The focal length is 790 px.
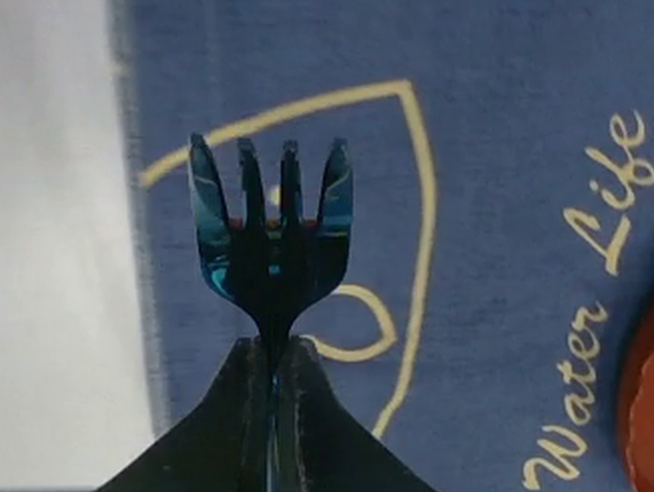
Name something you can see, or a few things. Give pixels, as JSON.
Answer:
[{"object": "blue fork", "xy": [273, 227]}]

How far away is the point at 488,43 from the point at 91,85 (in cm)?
11.6

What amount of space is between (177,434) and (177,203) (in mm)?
140

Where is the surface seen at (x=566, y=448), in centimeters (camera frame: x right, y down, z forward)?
(9.6, 8.1, 32.0)

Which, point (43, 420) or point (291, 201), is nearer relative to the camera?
point (291, 201)

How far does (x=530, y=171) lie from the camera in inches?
10.25

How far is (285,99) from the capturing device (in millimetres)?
224

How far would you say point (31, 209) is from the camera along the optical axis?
21.9 cm

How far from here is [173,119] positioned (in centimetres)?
21.8

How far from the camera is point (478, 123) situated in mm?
246

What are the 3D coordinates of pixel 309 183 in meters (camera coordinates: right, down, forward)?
(-0.005, -0.018, 0.234)

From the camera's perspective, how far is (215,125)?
222 millimetres

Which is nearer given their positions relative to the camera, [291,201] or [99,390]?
[291,201]

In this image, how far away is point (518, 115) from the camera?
0.820ft

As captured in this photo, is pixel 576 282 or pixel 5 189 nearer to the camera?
pixel 5 189

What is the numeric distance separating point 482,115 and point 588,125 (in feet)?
0.129

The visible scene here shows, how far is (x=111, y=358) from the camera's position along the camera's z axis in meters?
0.246

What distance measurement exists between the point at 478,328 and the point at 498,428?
1.94 inches
